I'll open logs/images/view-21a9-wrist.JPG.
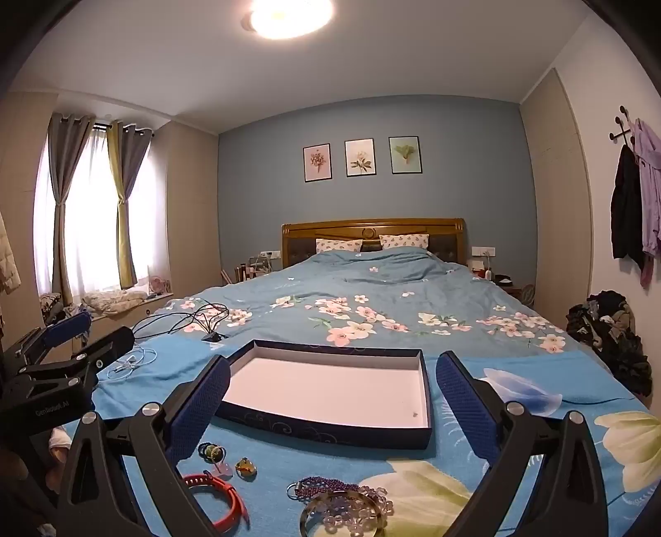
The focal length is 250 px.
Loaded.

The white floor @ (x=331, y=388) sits 0.34 metres from the camera.
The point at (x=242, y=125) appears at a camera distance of 2.55 metres.
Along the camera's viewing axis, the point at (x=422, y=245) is 2.06 metres out.
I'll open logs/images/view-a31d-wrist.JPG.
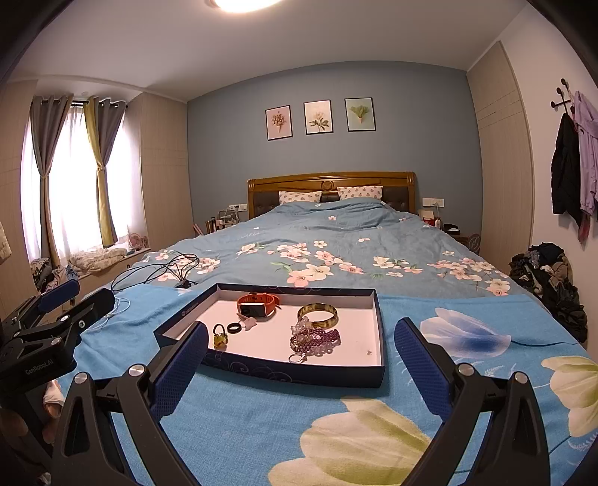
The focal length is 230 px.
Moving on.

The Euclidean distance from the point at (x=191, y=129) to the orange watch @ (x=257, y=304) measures 3.16 metres.
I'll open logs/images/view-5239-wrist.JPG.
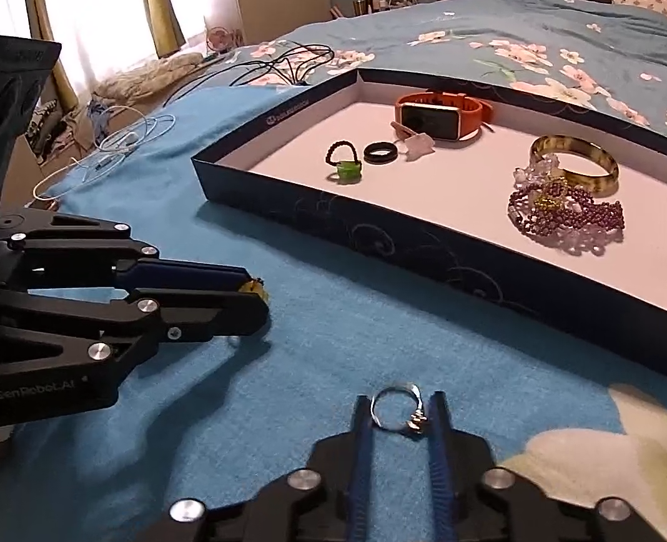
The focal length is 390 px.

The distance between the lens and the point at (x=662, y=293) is 0.13 metres.
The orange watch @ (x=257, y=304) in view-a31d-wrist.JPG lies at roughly 0.35 metres from the camera.
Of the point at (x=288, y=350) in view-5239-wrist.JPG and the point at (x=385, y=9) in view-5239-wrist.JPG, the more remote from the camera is the point at (x=385, y=9) in view-5239-wrist.JPG.
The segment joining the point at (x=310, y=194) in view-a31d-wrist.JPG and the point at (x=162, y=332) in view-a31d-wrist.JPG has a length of 2.07 metres.
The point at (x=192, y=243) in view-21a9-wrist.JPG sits 2.48 metres from the camera.
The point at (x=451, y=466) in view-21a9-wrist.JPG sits 0.18 metres from the camera.
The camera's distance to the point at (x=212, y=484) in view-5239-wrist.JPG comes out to 0.12 metres.
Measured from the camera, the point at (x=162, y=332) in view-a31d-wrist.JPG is 0.28 metres away.
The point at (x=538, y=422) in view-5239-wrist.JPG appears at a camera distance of 0.11 metres.
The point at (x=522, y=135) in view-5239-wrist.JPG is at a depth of 0.25 metres.
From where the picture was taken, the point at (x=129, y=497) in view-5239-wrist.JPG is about 0.12 metres away.
